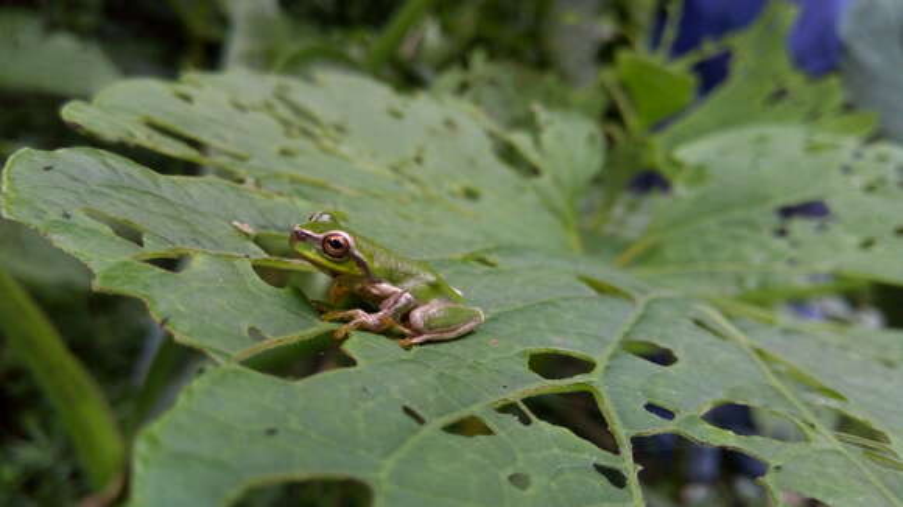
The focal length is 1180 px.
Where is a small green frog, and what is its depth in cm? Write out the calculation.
Pixel: (382, 286)
Endpoints: (291, 235), (466, 333)
Size in pixels = sqrt((466 - 291)^2 + (333 - 235)^2) = 201 px
Actual size: about 3.2 cm
Depth = focal length * actual size / size in pixels = 1180 * 3.2 / 201 = 18.8 cm
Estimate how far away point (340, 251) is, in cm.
18.8
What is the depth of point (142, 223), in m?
0.174
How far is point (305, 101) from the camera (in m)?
0.283
